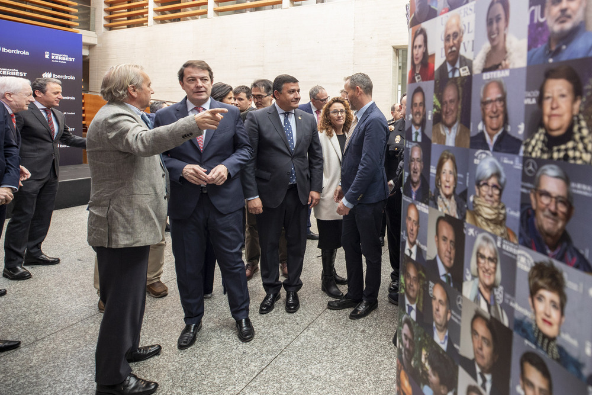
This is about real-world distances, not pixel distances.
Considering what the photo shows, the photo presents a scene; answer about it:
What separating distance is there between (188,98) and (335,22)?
732 centimetres

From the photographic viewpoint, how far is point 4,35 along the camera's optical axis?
301 inches

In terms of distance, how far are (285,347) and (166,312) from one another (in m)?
0.94

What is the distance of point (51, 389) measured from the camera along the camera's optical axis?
2018 mm

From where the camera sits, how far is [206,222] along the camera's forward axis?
8.30 feet

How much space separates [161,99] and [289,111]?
9350mm

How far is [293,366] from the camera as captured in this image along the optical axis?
2223 mm

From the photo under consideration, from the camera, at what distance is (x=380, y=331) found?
2625 millimetres

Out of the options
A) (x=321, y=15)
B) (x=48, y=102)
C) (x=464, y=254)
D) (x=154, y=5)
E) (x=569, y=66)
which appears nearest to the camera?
(x=569, y=66)

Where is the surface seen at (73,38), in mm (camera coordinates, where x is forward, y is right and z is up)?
(8570, -4381, 3127)

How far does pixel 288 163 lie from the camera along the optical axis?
290 cm

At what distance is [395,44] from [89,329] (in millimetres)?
7621

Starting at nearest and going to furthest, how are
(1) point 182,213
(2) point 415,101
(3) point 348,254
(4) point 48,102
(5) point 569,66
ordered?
(5) point 569,66 → (2) point 415,101 → (1) point 182,213 → (3) point 348,254 → (4) point 48,102

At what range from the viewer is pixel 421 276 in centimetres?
125

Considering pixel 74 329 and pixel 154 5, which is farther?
pixel 154 5

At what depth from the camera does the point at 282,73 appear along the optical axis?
9938 mm

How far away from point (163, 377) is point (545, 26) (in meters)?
2.12

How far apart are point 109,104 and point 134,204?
18.2 inches

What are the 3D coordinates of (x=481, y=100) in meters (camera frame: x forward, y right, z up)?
(0.95, 0.41, 0.21)

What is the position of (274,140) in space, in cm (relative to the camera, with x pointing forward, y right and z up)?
(288, -14, 38)

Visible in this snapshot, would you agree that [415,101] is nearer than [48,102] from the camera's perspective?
Yes

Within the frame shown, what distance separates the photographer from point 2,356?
230 centimetres

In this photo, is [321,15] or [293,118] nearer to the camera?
[293,118]
